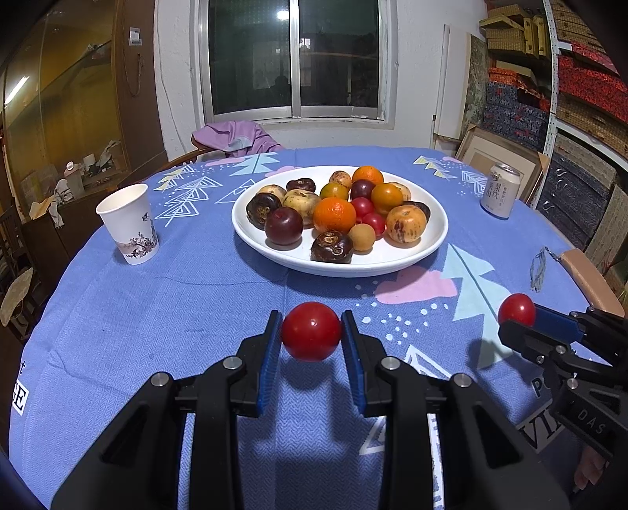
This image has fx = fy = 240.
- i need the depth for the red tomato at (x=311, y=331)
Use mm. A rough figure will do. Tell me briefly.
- Roughly 106 millimetres from the viewpoint.
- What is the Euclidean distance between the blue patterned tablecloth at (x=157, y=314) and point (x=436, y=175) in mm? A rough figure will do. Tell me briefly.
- ~550 millimetres
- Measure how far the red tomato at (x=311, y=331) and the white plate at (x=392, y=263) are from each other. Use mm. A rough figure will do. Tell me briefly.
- 106 millimetres or so.
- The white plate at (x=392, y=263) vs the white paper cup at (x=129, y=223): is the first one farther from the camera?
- no
